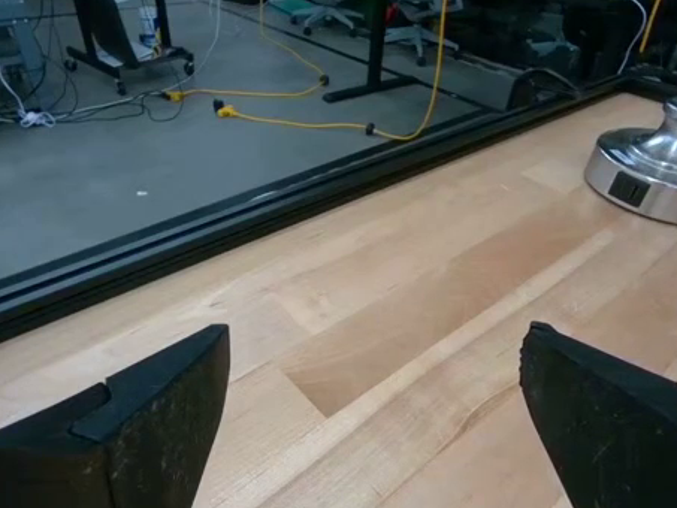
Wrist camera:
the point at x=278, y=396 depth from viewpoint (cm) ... 25.2
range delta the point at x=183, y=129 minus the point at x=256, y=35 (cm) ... -131.2
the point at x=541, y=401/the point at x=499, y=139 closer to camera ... point at x=541, y=401
